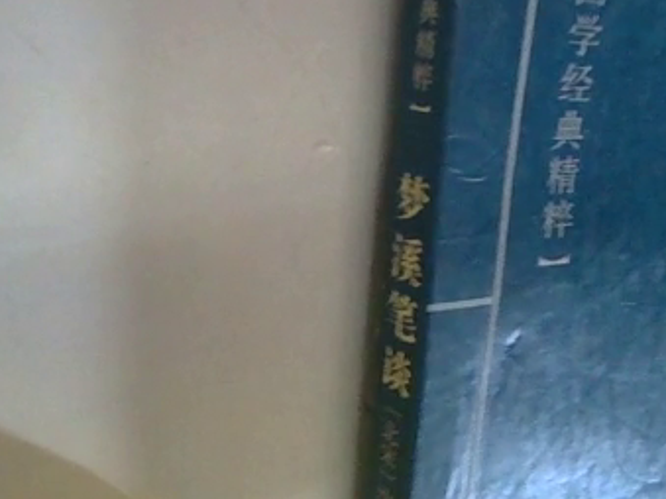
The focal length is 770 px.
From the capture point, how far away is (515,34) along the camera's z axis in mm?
85

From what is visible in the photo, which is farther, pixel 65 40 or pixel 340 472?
pixel 340 472

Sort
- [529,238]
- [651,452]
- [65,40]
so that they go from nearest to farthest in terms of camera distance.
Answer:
[65,40] → [529,238] → [651,452]

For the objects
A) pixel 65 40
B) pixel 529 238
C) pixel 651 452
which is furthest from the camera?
pixel 651 452

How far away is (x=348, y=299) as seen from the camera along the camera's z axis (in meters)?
0.092

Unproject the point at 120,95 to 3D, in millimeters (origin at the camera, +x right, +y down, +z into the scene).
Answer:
(-20, -15, 74)

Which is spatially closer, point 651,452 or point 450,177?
point 450,177

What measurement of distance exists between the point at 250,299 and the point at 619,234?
50 mm

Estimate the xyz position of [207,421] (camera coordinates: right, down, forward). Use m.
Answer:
(-0.014, 0.020, 0.088)

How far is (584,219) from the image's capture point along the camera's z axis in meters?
0.097

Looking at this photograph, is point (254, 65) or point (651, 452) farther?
point (651, 452)

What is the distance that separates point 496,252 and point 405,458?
1.10 inches

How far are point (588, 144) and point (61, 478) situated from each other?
0.236ft

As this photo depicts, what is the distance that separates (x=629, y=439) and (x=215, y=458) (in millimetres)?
62

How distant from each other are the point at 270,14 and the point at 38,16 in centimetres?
2.2

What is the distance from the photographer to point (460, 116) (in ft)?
0.278

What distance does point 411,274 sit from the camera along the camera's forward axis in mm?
90

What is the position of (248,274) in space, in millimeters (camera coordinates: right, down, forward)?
(-9, 3, 86)

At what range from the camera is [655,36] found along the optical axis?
95 mm

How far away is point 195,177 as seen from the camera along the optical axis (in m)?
0.080

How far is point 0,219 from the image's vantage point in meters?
0.073

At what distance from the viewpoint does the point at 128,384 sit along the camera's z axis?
8.3 centimetres
